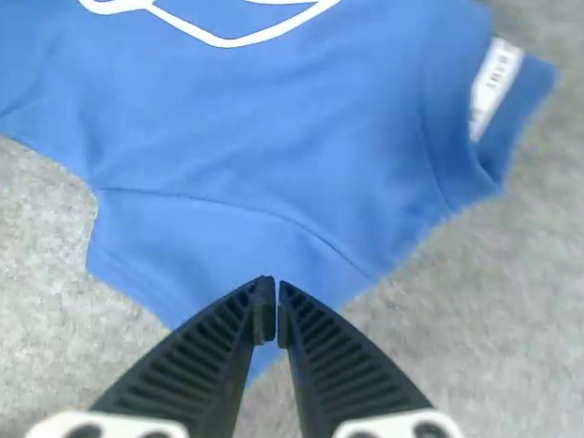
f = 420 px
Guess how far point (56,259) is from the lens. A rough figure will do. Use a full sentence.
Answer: The z-distance from the camera to point (56,259) is 23 centimetres.
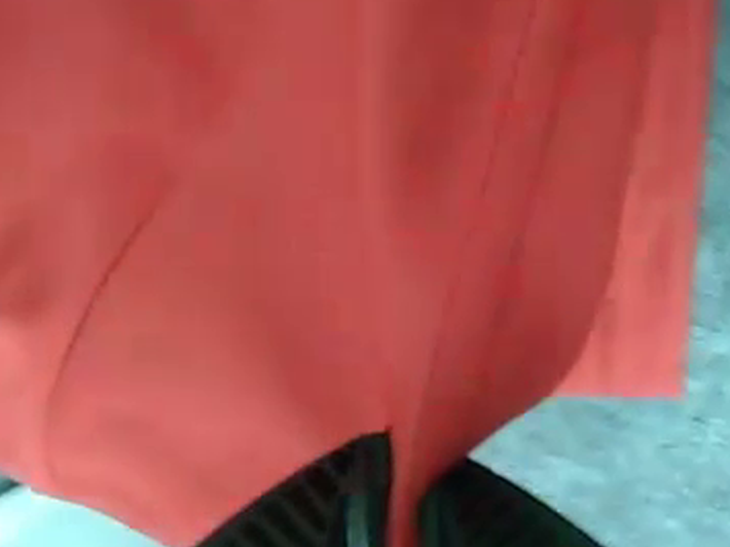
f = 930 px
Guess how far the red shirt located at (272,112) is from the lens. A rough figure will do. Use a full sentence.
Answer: The z-distance from the camera to the red shirt located at (272,112) is 18 centimetres.
